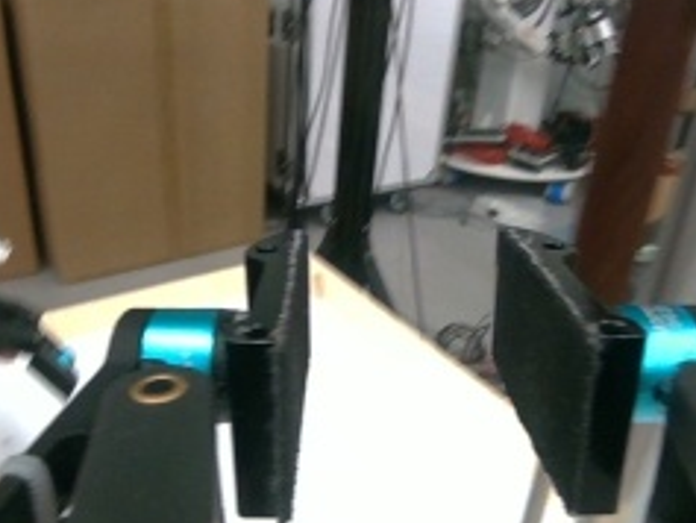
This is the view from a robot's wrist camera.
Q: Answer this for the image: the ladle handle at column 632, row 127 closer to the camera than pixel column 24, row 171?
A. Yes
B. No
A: A
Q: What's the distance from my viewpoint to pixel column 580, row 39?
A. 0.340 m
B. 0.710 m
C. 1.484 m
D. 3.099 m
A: D
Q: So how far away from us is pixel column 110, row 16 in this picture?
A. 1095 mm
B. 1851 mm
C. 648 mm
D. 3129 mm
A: B
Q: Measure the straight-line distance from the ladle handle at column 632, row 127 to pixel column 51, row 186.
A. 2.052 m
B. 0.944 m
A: A
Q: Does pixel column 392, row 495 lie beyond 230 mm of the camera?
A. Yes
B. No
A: A
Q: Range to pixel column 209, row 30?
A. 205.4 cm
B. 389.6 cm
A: A
